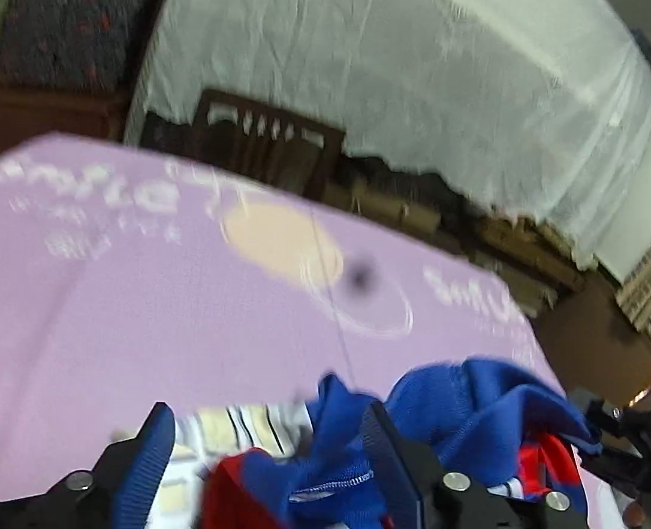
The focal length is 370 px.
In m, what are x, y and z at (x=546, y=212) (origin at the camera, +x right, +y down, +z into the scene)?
(0.854, -0.221, 1.222)

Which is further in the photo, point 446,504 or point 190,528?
point 190,528

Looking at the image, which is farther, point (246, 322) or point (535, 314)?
point (535, 314)

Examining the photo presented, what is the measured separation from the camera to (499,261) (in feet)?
4.295

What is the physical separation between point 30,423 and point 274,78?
931 millimetres

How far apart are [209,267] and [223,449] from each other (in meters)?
0.190

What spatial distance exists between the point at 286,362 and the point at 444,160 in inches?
40.17

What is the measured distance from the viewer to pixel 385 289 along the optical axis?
45.9cm

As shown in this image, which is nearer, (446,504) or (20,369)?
(446,504)

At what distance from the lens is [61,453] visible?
136 millimetres

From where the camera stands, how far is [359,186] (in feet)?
3.879

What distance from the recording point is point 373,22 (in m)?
0.830

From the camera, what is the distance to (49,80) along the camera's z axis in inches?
32.15

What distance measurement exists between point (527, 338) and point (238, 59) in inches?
35.18

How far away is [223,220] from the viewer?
40.4 cm

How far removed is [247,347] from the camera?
272 millimetres

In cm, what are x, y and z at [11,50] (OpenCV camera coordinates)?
(-96.0, -76.7, 71.5)

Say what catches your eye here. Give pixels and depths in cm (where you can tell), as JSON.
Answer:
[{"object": "dark wooden chair", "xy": [262, 141], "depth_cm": 85.7}, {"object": "white lace cloth", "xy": [388, 57]}, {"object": "purple table cover", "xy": [41, 339], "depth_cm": 18.4}]
